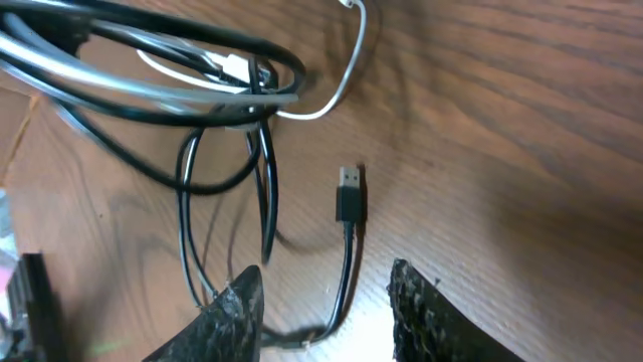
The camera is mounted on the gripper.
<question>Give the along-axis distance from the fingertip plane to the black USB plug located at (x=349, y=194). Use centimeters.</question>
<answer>9.8</answer>
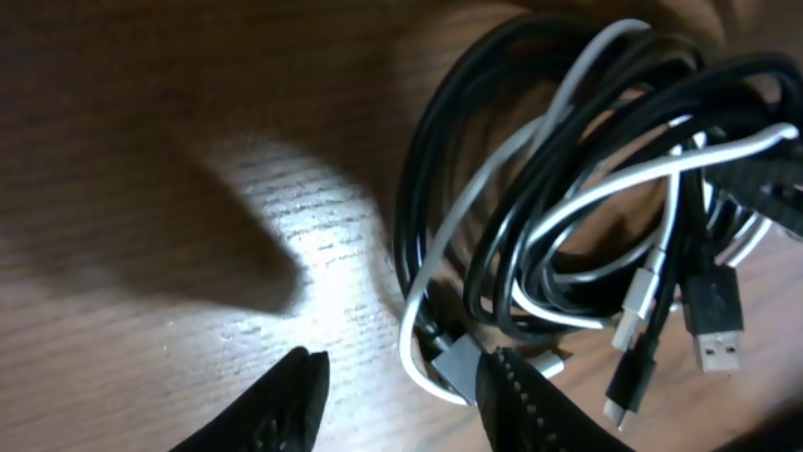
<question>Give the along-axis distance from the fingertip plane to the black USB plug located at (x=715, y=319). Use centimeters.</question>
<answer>3.3</answer>
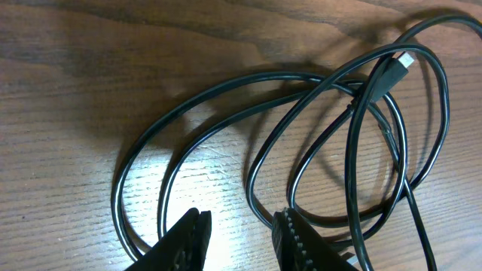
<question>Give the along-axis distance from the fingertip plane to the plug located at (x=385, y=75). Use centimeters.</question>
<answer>5.9</answer>
